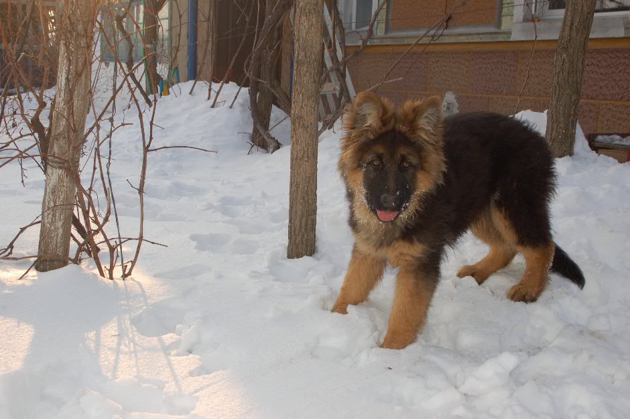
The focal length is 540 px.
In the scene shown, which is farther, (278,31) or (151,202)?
(278,31)

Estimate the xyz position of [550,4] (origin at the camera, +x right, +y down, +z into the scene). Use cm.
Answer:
(381, -332, 873)

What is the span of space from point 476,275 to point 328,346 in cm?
176

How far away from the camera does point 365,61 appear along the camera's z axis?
11180 millimetres

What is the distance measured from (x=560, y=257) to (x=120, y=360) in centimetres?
312

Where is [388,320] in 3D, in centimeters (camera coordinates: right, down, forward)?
(49, 74, 362)

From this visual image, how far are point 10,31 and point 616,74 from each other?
25.7 feet

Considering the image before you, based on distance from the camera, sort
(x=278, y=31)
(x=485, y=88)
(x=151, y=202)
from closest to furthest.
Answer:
(x=151, y=202), (x=485, y=88), (x=278, y=31)

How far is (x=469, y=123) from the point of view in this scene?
391cm

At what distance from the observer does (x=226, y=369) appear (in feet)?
9.37

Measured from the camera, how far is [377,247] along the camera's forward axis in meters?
3.45

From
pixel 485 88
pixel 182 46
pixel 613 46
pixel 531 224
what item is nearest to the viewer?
pixel 531 224

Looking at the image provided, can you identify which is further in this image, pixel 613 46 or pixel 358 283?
pixel 613 46

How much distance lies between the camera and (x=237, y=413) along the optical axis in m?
2.49

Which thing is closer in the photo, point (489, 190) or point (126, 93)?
point (489, 190)

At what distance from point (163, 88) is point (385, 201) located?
11.8 meters

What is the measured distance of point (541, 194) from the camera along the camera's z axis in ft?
13.0

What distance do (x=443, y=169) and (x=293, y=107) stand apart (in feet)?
5.08

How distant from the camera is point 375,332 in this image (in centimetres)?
340

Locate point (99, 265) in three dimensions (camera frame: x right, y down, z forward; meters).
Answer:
(-1.49, 0.39, 3.74)

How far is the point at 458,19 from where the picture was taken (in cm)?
955

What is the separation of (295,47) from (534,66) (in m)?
5.79

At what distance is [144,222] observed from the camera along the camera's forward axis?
5.42 metres
